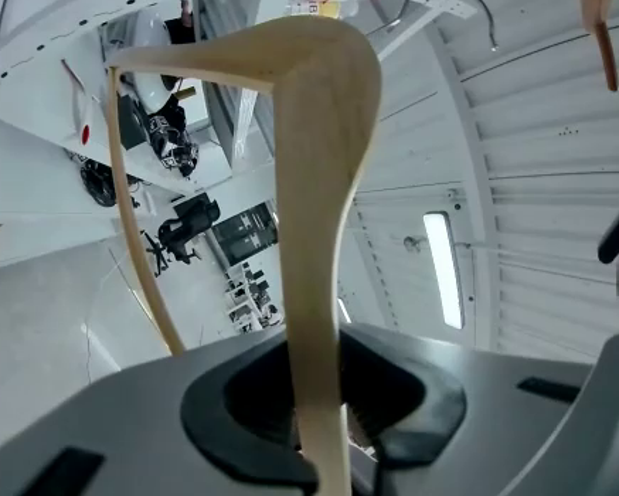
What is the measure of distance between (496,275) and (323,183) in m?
2.115

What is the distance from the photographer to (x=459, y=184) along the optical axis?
1.477 metres

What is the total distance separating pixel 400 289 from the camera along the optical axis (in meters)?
3.136

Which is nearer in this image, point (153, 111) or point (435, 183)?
point (153, 111)

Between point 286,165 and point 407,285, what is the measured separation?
10.550ft

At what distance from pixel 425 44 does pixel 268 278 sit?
18.341ft

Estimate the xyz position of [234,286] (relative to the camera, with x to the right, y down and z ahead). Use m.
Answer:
(-1.969, 1.043, 5.484)

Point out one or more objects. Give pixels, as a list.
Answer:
- hanger (326,177)

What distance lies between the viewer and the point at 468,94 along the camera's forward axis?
3.306 feet

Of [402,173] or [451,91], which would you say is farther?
[402,173]

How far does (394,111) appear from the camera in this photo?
5.387 ft

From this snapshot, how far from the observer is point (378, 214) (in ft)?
8.913

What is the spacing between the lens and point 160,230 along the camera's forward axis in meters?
2.336

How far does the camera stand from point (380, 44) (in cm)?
44.3

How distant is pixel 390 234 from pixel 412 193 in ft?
2.621

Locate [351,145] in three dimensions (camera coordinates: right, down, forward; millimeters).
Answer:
(18, -43, 83)

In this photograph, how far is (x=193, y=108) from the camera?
3542 millimetres

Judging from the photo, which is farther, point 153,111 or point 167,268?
point 167,268
